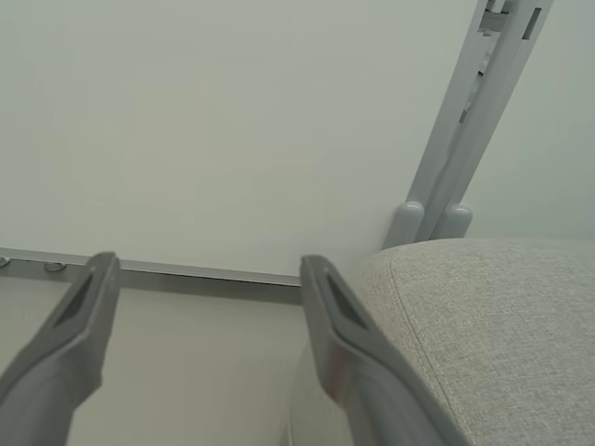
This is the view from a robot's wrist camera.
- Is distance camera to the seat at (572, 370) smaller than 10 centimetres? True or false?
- False
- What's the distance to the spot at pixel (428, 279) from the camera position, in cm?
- 37.5 centimetres
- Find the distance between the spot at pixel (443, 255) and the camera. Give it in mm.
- 404 millimetres
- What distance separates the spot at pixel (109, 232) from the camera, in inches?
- 26.3 inches
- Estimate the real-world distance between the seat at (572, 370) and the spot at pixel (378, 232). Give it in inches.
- 17.1 inches
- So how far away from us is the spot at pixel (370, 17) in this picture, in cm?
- 55.8 centimetres
